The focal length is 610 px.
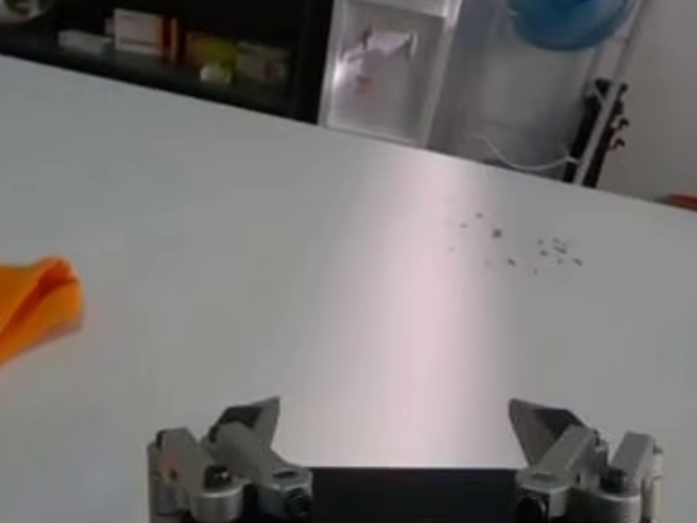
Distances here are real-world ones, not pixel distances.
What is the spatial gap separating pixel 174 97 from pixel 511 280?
0.41m

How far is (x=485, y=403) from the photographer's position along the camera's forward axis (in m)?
0.34

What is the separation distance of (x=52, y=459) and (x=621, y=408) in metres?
0.30

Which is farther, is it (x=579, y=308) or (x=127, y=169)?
(x=127, y=169)

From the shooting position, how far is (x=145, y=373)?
31.4 centimetres

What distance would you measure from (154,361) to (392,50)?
1.31 metres

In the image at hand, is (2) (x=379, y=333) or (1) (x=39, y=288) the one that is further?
(2) (x=379, y=333)

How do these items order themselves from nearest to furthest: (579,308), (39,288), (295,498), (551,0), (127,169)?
(295,498), (39,288), (579,308), (127,169), (551,0)

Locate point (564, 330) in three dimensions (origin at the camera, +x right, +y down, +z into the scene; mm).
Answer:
(147, 47, 408)

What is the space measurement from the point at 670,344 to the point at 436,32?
119.3cm

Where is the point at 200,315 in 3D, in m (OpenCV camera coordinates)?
(-0.087, 0.032, 0.360)

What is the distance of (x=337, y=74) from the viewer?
151.8 centimetres

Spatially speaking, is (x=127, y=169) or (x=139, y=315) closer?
(x=139, y=315)

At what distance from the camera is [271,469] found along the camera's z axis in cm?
15.1

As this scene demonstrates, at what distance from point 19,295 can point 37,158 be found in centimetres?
20.8

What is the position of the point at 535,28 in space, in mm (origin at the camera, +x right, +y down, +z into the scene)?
(435, -542, 1405)

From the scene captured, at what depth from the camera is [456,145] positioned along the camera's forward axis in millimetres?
1871

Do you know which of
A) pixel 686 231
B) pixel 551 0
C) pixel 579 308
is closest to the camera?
pixel 579 308

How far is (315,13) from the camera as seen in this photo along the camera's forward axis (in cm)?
151.8

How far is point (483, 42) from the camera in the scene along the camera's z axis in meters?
1.73

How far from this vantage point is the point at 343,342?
0.36m

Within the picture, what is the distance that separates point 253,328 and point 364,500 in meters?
0.22

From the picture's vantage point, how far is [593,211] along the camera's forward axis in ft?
1.91
